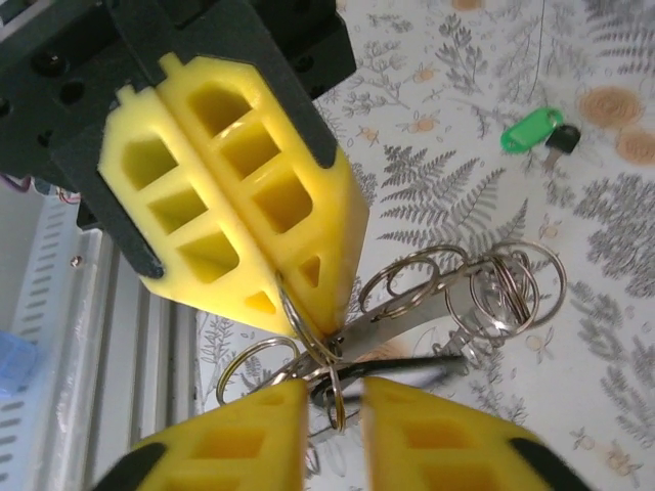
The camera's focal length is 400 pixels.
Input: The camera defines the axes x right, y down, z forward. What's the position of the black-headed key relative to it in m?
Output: (0.162, -0.073, 0.276)
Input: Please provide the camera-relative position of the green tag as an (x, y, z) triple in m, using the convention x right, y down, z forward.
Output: (0.149, -0.086, 0.284)
